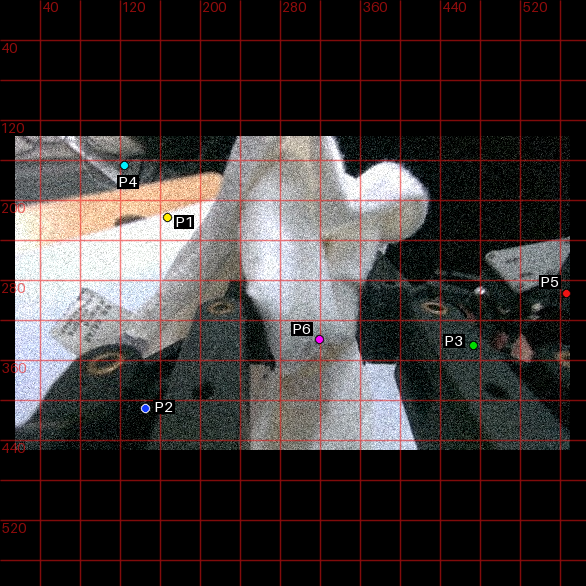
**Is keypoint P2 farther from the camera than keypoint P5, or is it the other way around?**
keypoint P5

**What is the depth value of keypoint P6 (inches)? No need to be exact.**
3

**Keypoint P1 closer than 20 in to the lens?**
Yes.

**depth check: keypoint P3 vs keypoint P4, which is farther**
keypoint P4

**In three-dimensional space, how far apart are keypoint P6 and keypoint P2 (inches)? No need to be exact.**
2

